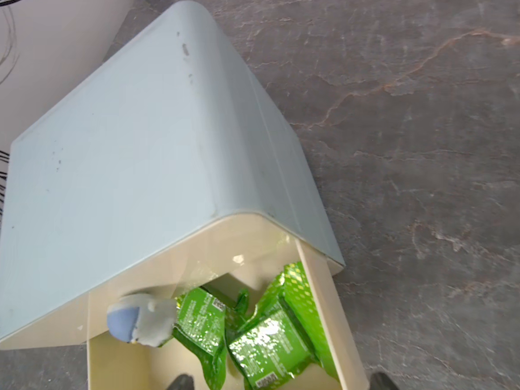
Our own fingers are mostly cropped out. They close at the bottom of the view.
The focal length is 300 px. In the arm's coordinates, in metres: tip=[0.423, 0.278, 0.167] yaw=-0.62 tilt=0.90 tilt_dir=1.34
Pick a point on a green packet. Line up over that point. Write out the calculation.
Green packet: at (271, 350)
Spot straight below the gripper: (334, 364)
Error right in the image ≈ -0.044 m
Error up in the image ≈ 0.003 m
Image right, in the arm's axes = (cos(yaw), sin(yaw)) = (cos(-0.62), sin(-0.62)) = (0.814, -0.581)
Image up, in the arm's axes = (-sin(yaw), cos(yaw)) = (0.581, 0.814)
Move = error right × image right + error up × image up = -0.044 × (0.814, -0.581) + 0.003 × (0.581, 0.814) = (-0.034, 0.028) m
Goal = tip + move = (0.423, 0.278) + (-0.034, 0.028) = (0.389, 0.306) m
Length of the move = √((-0.034)² + 0.028²) = 0.044 m
Lined up before the move (within 0.02 m)? 0.044 ≥ 0.02, so no
